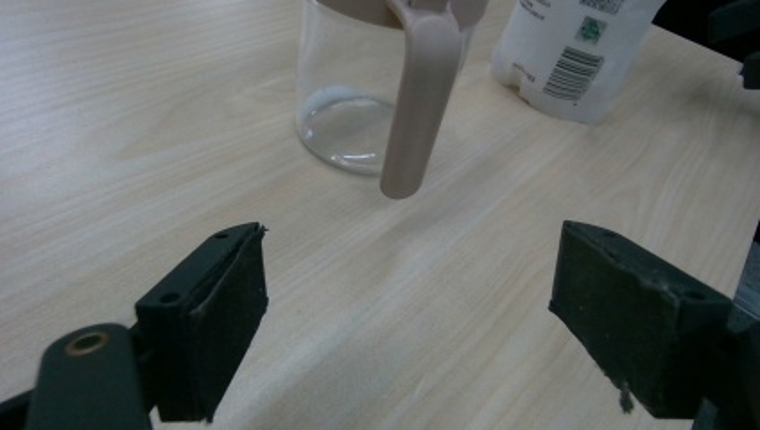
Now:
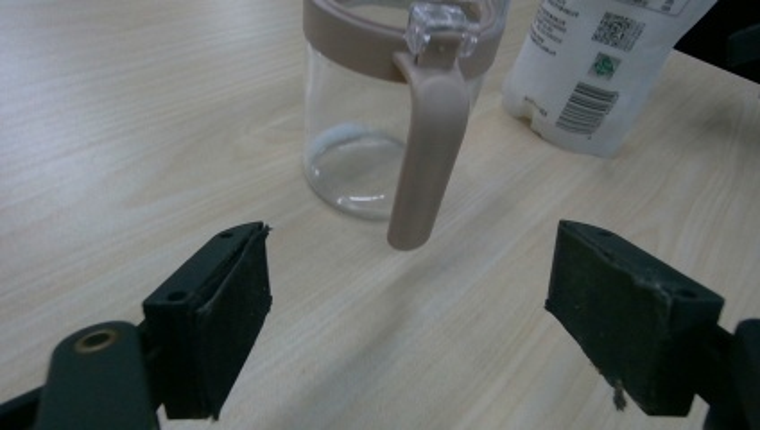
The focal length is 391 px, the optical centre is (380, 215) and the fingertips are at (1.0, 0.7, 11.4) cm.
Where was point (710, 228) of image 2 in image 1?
[688, 190]
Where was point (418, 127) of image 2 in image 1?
[411, 70]
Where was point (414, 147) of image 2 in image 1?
[406, 93]
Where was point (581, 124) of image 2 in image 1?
[568, 90]
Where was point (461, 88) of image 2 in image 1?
[454, 30]
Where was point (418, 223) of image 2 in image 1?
[410, 169]
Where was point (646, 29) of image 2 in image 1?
out of view
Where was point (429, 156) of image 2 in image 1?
[421, 99]
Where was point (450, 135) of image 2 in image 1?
[442, 79]
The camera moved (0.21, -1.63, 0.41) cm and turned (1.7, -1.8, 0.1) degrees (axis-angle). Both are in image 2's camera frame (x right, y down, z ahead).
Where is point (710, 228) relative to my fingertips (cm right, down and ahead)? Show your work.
In image 1: (688, 190)
Lens distortion: small
With the camera's turn undone = (688, 190) rotated by (-1.7, 1.8, -0.1) degrees = (708, 201)
Disparity in y = 201 - 228 = -27 px
Pixels from centre = 201 - 215 = -14 px
Depth = (focal length · move down - pixels from centre · move ahead) / disparity = (391 · (-1.63) - (-14) · 0.41) / (-27) = (-637.33 - (-5.74)) / (-27) = -631.59 / (-27) = 23.4 cm
Right of the camera ≈ 20.1 cm
Down from the camera ≈ 0.8 cm
From the fingertips = (right, down, depth) - fingertips = (20.1, 0.8, 23.4) - (1.0, 0.7, 11.4) = (19.1, 0.1, 12.0) cm
If I closed now, would that point be between the fingertips? no
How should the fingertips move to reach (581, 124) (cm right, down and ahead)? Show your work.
In image 1: (568, 90)
Lens distortion: small
With the camera's turn undone = (568, 90) rotated by (-1.7, 1.8, -0.1) degrees = (581, 100)
Disparity in y = 100 - 124 = -24 px
Pixels from centre = 100 - 215 = -115 px
Depth = (focal length · move down - pixels from centre · move ahead) / disparity = (391 · (-1.63) - (-115) · 0.41) / (-24) = (-637.33 - (-47.15)) / (-24) = -590.18 / (-24) = 24.6 cm
Right of the camera ≈ 12.8 cm
Down from the camera ≈ -5.8 cm
From the fingertips = (right, down, depth) - fingertips = (12.8, -5.8, 24.6) - (1.0, 0.7, 11.4) = (11.8, -6.5, 13.2) cm
If I closed now, would that point be between the fingertips? no
